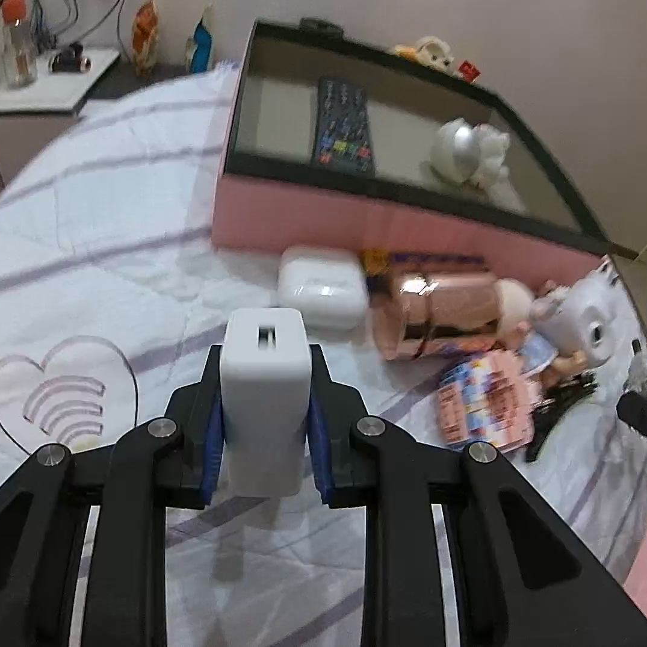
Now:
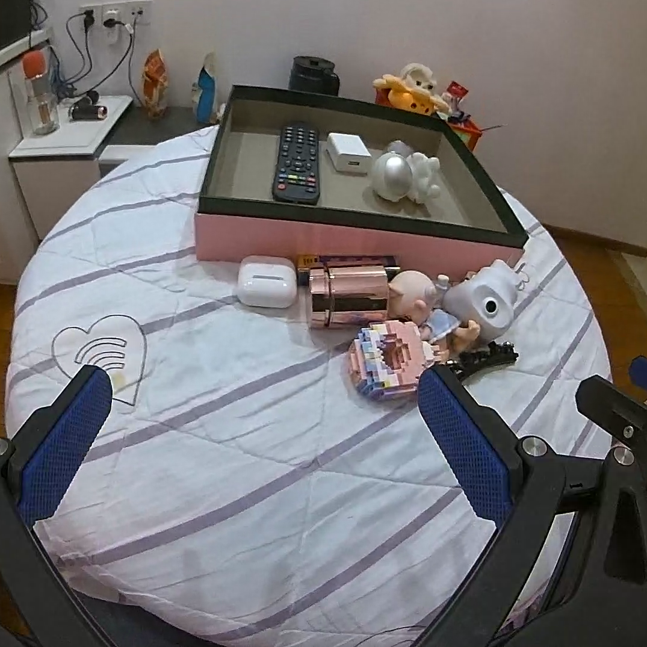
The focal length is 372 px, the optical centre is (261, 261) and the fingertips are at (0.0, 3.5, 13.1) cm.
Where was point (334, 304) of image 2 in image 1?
[434, 328]
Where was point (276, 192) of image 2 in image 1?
[319, 162]
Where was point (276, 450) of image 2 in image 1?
[348, 555]
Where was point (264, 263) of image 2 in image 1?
[320, 260]
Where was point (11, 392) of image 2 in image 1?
out of view
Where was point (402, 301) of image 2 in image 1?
[502, 323]
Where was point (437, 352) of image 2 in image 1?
[538, 391]
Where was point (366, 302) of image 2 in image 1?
[472, 326]
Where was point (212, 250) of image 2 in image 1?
[238, 234]
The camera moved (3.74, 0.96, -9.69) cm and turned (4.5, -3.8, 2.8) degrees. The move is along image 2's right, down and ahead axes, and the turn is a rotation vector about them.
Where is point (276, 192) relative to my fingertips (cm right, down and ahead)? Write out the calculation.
Same point in image 1: (319, 162)
Lens distortion: small
Corrected for the turn = (319, 162) rotated by (-4.5, 3.8, -2.8) degrees = (339, 188)
Parallax in x = 339 - 276 = 63 px
Pixels from centre = 339 - 261 = 78 px
Depth = (focal length * move right - pixels from centre * move ahead) / parallax = (372 * 3.74 - 78 * (-9.69)) / 63 = (1391.28 - (-755.82)) / 63 = 2147.1 / 63 = 34.1 cm
Right of the camera = (x - centre x) * depth / focal length = (276 - 261) * 34.1 / 372 = 1.4 cm
Down from the camera = (y - centre y) * depth / focal length = (192 - 261) * 34.1 / 372 = -6.3 cm
Offset = (right, down, depth) - fingertips = (1.4, -6.3, 34.1) - (0.0, 3.5, 13.1) = (1.4, -9.8, 21.0) cm
Would the fingertips close on that exact spot? no
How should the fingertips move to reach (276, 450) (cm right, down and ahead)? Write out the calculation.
Same point in image 1: (348, 555)
Lens distortion: too large to triangulate
Estimated depth ~ 19.0 cm
Right of the camera ~ 0.9 cm
Down from the camera ~ 10.7 cm
Offset = (right, down, depth) - fingertips = (0.9, 10.7, 19.0) - (0.0, 3.5, 13.1) = (0.9, 7.2, 5.9) cm
Would the fingertips close on that exact spot? no
